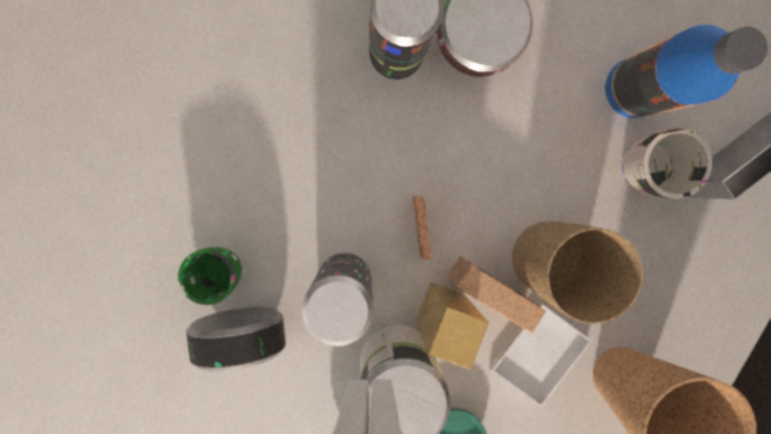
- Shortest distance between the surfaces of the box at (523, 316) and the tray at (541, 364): 0.4 inches
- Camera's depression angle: 86°
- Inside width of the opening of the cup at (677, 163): 2.1 inches
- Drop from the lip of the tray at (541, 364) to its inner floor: 0.4 inches
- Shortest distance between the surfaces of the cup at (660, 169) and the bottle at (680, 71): 0.6 inches
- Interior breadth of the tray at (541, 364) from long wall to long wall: 2.4 inches
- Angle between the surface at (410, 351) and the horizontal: 90°
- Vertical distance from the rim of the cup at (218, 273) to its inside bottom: 2.0 inches
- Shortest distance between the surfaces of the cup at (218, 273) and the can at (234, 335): 0.7 inches
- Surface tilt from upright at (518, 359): 90°
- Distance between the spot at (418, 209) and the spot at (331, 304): 5.7 inches
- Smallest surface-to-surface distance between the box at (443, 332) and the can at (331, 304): 2.1 inches
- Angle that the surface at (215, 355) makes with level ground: 12°
